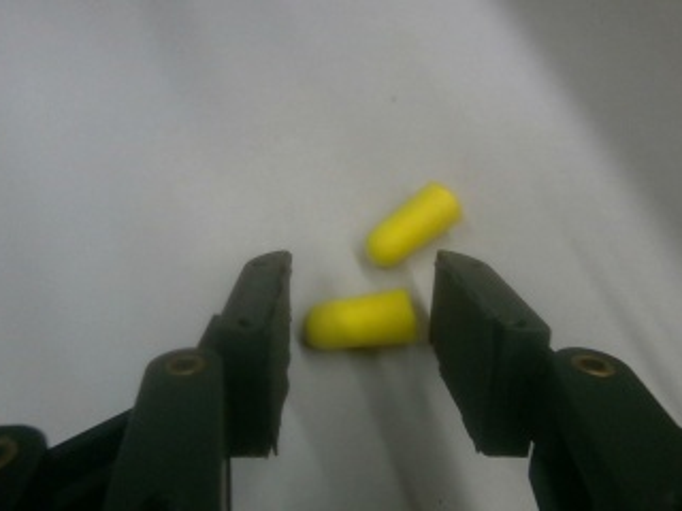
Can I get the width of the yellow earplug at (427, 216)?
Roughly 1.1cm
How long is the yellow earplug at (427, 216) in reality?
Roughly 2.5cm
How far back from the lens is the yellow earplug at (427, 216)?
Roughly 11.1cm
